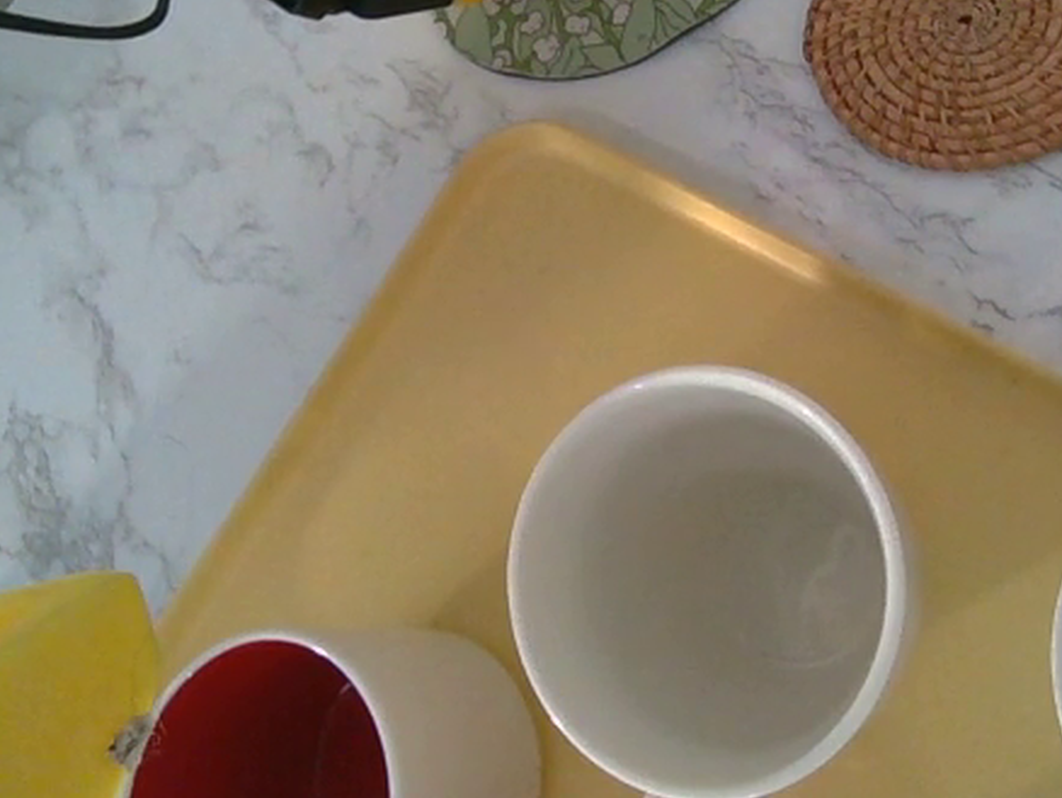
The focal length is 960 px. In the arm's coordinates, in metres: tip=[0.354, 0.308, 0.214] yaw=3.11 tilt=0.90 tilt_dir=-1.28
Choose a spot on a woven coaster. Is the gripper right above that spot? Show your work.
Woven coaster: at (983, 20)
Spot straight below the gripper: (882, 652)
Error right in the picture ≈ 0.050 m
Error up in the picture ≈ 0.189 m
Picture right, in the arm's axes = (cos(yaw), sin(yaw)) = (cos(3.11), sin(3.11)) = (-1.000, 0.032)
Picture up, in the arm's axes = (-sin(yaw), cos(yaw)) = (-0.032, -1.000)
Move = error right × picture right + error up × picture up = 0.050 × (-1.000, 0.032) + 0.189 × (-0.032, -1.000) = (-0.056, -0.187) m
Target = tip + move = (0.354, 0.308) + (-0.056, -0.187) = (0.298, 0.121) m
Length of the move = √((-0.056)² + (-0.187)²) = 0.195 m
Lined up (within 0.02 m)? 0.195 ≥ 0.02, so no
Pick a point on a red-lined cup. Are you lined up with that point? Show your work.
Red-lined cup: at (304, 736)
Spot straight below the gripper: (882, 652)
Error right in the picture ≈ -0.177 m
Error up in the picture ≈ -0.026 m
Picture right, in the arm's axes = (cos(yaw), sin(yaw)) = (cos(3.11), sin(3.11)) = (-1.000, 0.032)
Picture up, in the arm's axes = (-sin(yaw), cos(yaw)) = (-0.032, -1.000)
Move = error right × picture right + error up × picture up = -0.177 × (-1.000, 0.032) + (-0.026) × (-0.032, -1.000) = (0.178, 0.020) m
Target = tip + move = (0.354, 0.308) + (0.178, 0.020) = (0.532, 0.328) m
Length of the move = √(0.178² + 0.020²) = 0.179 m
Lined up (within 0.02 m)? 0.179 ≥ 0.02, so no
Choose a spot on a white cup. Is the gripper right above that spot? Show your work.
White cup: at (704, 578)
Spot straight below the gripper: (882, 652)
Error right in the picture ≈ -0.047 m
Error up in the picture ≈ 0.020 m
Picture right, in the arm's axes = (cos(yaw), sin(yaw)) = (cos(3.11), sin(3.11)) = (-1.000, 0.032)
Picture up, in the arm's axes = (-sin(yaw), cos(yaw)) = (-0.032, -1.000)
Move = error right × picture right + error up × picture up = -0.047 × (-1.000, 0.032) + 0.020 × (-0.032, -1.000) = (0.046, -0.022) m
Target = tip + move = (0.354, 0.308) + (0.046, -0.022) = (0.400, 0.286) m
Length of the move = √(0.046² + (-0.022)²) = 0.051 m
Lined up (within 0.02 m)? 0.051 ≥ 0.02, so no
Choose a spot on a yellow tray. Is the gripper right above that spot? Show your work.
Yellow tray: at (401, 396)
Spot straight below the gripper: (882, 652)
Error right in the picture ≈ -0.164 m
Error up in the picture ≈ 0.086 m
Picture right, in the arm's axes = (cos(yaw), sin(yaw)) = (cos(3.11), sin(3.11)) = (-1.000, 0.032)
Picture up, in the arm's axes = (-sin(yaw), cos(yaw)) = (-0.032, -1.000)
Move = error right × picture right + error up × picture up = -0.164 × (-1.000, 0.032) + 0.086 × (-0.032, -1.000) = (0.161, -0.091) m
Target = tip + move = (0.354, 0.308) + (0.161, -0.091) = (0.515, 0.217) m
Length of the move = √(0.161² + (-0.091)²) = 0.185 m
Lined up (within 0.02 m)? 0.185 ≥ 0.02, so no
